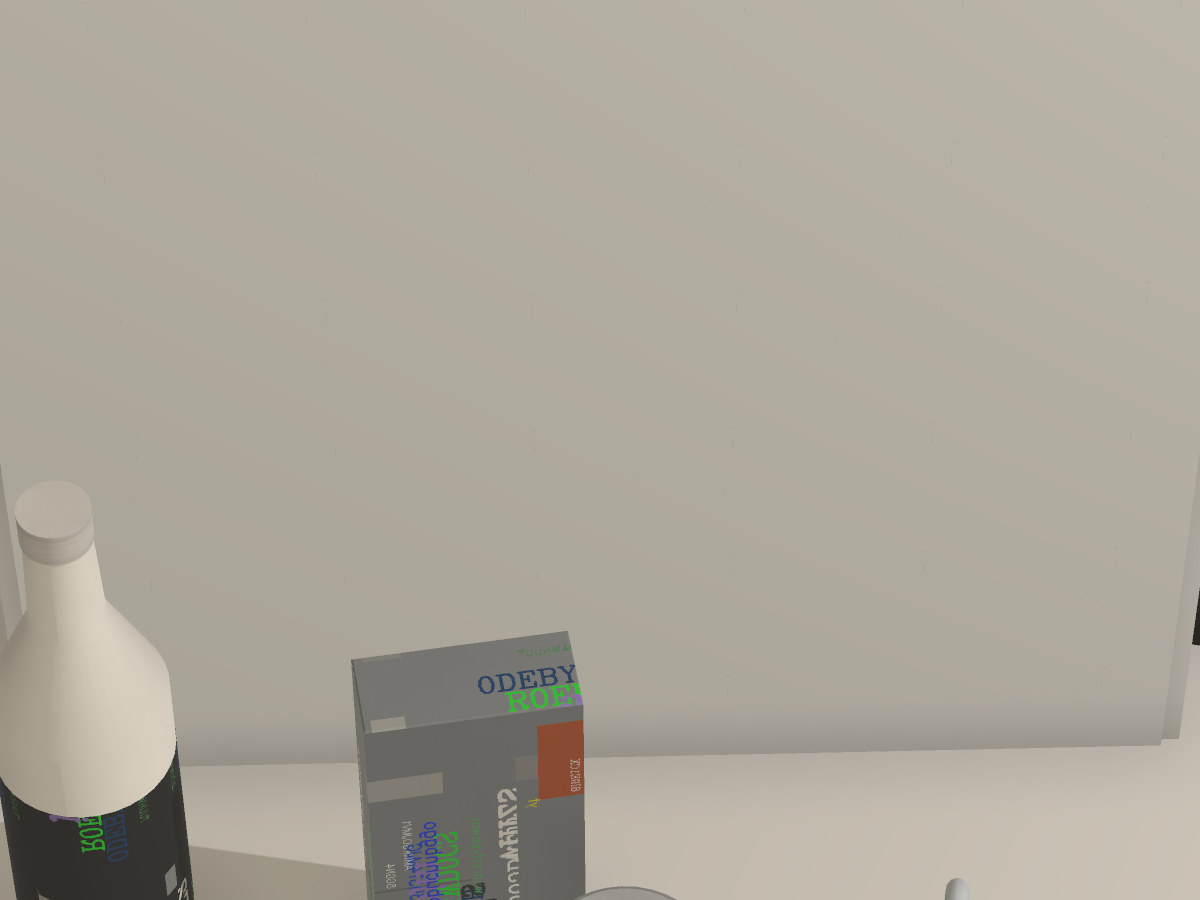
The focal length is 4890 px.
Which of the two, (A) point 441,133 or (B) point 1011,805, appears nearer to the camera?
(A) point 441,133

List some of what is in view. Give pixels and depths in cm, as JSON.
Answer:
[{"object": "bottle", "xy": [85, 727], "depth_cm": 198.1}]

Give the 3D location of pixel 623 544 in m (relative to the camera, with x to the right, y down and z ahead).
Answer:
(0.010, 0.041, 2.111)

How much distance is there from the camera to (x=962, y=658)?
2175 millimetres

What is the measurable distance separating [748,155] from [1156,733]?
424 millimetres

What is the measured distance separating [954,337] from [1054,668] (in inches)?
8.93

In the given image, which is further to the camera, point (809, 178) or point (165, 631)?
point (165, 631)

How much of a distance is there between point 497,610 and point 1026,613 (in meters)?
0.233

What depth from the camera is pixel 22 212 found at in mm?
1948

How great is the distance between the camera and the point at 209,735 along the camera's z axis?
2.204 meters

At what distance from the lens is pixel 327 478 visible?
6.802 feet

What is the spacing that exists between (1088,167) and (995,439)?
0.165 metres

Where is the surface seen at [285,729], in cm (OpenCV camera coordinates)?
(-14.2, 12.6, 220.2)

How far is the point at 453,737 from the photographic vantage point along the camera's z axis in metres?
2.005

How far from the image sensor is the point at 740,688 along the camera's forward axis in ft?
7.177

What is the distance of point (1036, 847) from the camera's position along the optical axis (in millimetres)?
2188

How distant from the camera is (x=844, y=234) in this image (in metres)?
1.968
